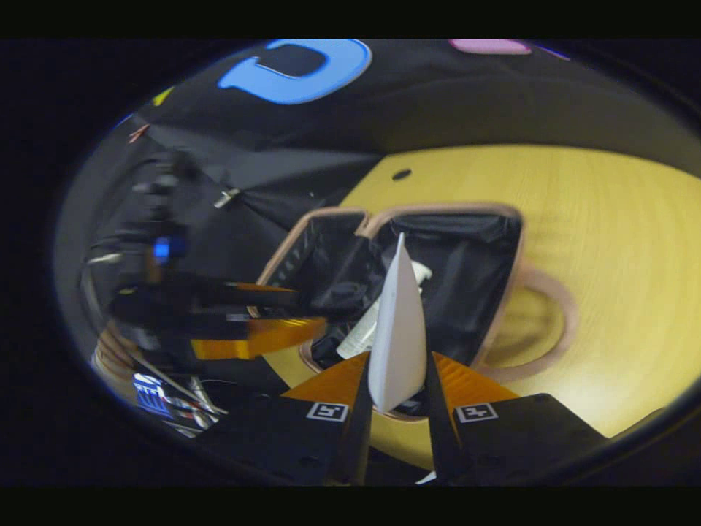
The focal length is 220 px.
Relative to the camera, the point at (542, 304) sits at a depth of 16.6 centimeters.
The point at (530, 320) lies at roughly 17.1 centimeters from the camera.
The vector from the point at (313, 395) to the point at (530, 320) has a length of 23.0 centimeters.
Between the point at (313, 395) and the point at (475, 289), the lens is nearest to the point at (313, 395).
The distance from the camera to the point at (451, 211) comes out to 24.5 centimeters.
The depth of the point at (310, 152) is 48.9 centimeters.
